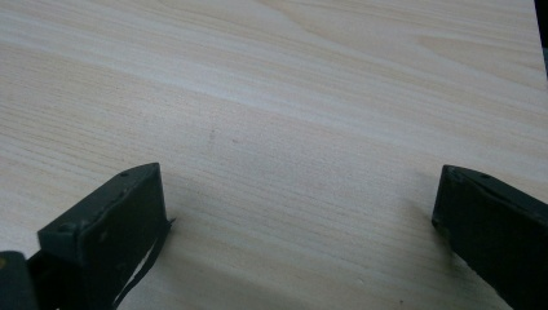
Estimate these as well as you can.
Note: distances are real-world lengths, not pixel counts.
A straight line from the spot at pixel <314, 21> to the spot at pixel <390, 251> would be 4.5 in long.
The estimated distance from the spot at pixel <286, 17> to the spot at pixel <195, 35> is 1.9 in.
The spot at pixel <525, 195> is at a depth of 2.6 in.
